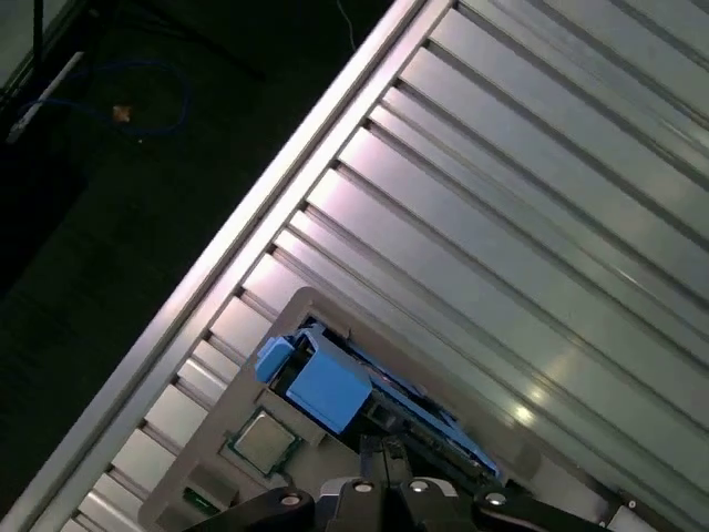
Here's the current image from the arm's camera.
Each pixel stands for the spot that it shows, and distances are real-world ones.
pixel (68, 247)–pixel (127, 157) distance:
10.8 in
pixel (217, 221) depth from viewpoint:
44.1 in
lens-to-pixel (154, 507) distance:
12.0 in
distance from camera to pixel (101, 88):
44.4 in
closer: pixel (127, 157) or pixel (557, 350):
Pixel (557, 350)
range pixel (357, 28) to pixel (101, 88):
27.1 in
3D dist pixel (154, 507) to pixel (217, 221):
35.1 in
